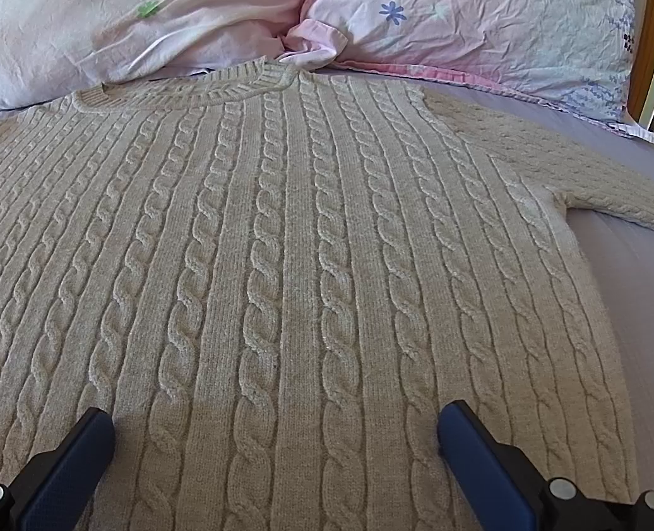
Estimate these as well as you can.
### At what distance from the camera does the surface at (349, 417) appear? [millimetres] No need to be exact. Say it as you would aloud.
One hundred six millimetres

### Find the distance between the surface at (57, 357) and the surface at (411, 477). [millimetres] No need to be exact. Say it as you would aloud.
One hundred twenty-two millimetres

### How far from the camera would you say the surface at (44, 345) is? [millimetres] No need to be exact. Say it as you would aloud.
One hundred twelve millimetres

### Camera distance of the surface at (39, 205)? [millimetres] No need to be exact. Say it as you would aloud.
One hundred seventy-four millimetres

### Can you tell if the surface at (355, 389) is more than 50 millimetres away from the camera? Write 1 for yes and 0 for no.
1

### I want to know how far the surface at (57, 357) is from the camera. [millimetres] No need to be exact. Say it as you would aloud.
One hundred nine millimetres

